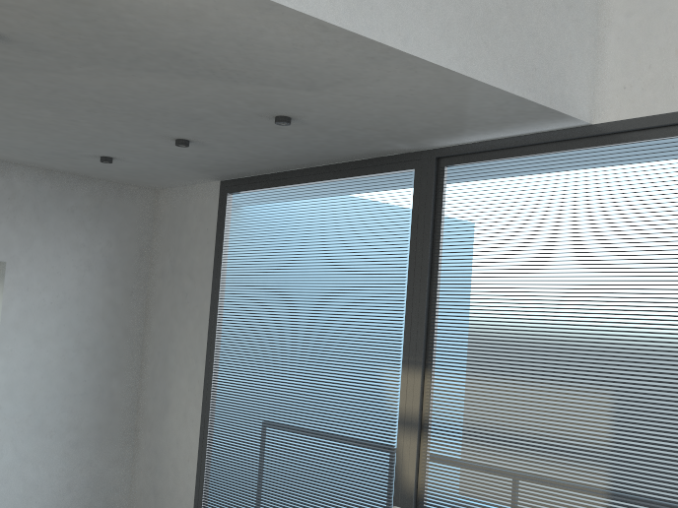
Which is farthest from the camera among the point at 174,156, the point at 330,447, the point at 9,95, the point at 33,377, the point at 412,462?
the point at 33,377

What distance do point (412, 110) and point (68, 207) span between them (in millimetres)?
3375

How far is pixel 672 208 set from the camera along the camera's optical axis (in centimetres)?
376

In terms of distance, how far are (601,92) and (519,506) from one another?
77.2 inches

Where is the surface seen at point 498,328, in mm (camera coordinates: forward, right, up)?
(4352, 788, -369)

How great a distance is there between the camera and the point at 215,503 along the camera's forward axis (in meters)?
5.90

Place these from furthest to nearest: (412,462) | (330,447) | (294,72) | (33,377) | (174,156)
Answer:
1. (33,377)
2. (174,156)
3. (330,447)
4. (412,462)
5. (294,72)

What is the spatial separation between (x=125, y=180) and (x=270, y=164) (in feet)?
5.07

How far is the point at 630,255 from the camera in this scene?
12.6ft

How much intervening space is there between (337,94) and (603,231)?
4.39 feet

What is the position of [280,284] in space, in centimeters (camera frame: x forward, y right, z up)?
(565, -38, -20)

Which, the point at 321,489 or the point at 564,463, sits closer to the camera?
the point at 564,463

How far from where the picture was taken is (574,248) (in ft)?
13.3

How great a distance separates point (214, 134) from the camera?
4.79 meters

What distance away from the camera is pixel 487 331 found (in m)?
4.40

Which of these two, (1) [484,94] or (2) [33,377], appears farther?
(2) [33,377]

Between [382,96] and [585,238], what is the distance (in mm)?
1144

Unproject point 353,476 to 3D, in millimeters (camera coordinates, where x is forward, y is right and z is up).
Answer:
(4957, 81, -1265)

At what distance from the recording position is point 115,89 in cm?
399

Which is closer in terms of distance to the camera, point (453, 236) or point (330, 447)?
point (453, 236)

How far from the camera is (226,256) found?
6.14m

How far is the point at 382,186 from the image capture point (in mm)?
5057

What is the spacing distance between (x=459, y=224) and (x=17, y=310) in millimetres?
3355
